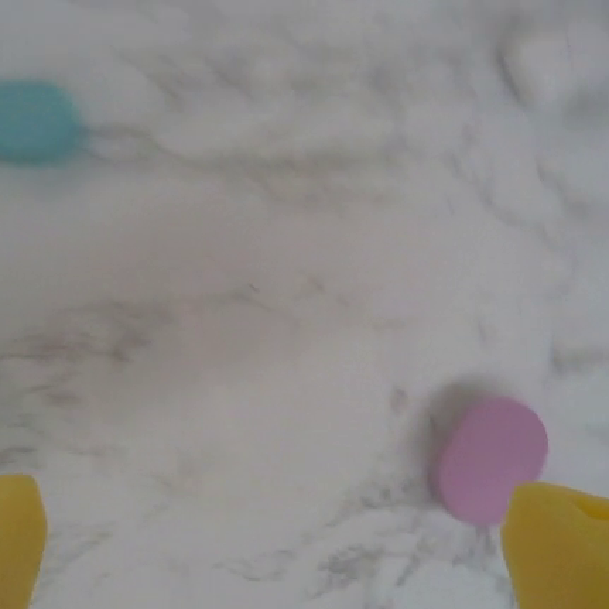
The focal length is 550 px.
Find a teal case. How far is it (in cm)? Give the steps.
Position in the image: (21, 119)
Endpoints: (23, 79), (23, 164)
Apparent size = 164 - 79 = 85 px
Physical size ≈ 4.3 cm
Distance = focal length * physical size / apparent size = 550 * 4.3 / 85 = 27.8 cm
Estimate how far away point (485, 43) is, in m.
0.321
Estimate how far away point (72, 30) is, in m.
0.323
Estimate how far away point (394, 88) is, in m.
0.314
